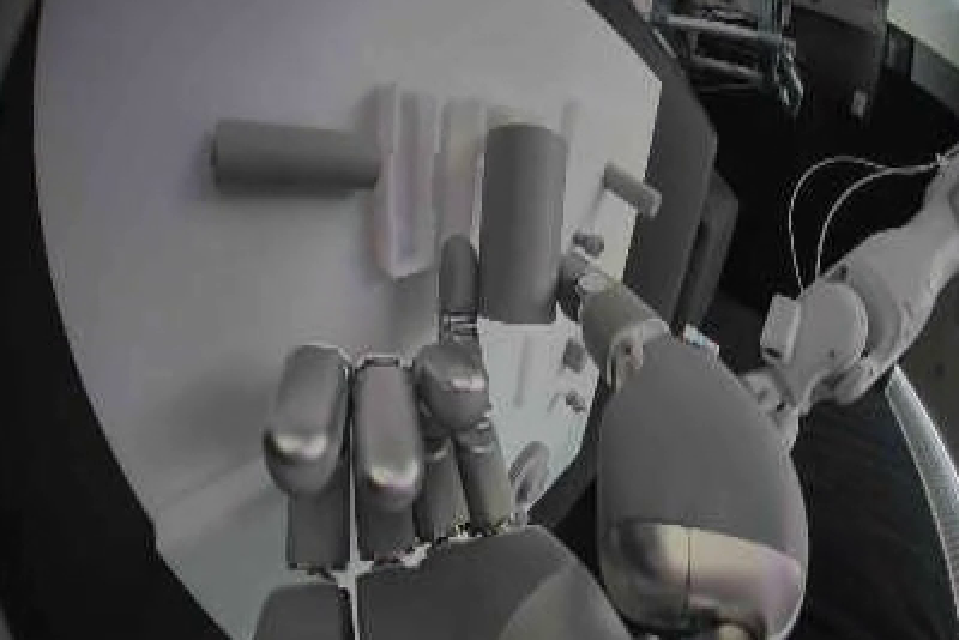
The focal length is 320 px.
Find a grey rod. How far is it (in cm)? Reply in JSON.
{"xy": [286, 152], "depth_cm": 7.0}
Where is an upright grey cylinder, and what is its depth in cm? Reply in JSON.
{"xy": [521, 212], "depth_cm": 11.5}
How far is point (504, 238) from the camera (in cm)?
11.9
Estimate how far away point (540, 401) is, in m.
0.267
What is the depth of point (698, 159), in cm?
44.0
